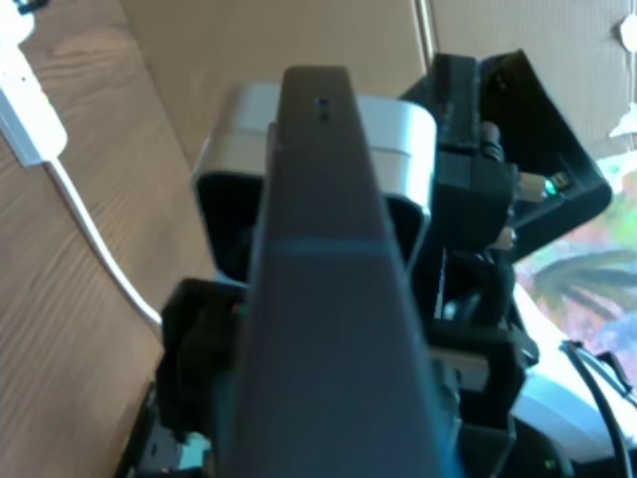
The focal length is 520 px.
The depth offset of point 124,13 relative to point 172,342 is 652 millimeters.
As for point 612,243 and point 354,152, the farther away is point 612,243.
As the crow flies, point 172,342 to point 124,13 is 794 millimeters.
The direct distance between point 612,243 and point 378,84 works out to 579 millimeters.
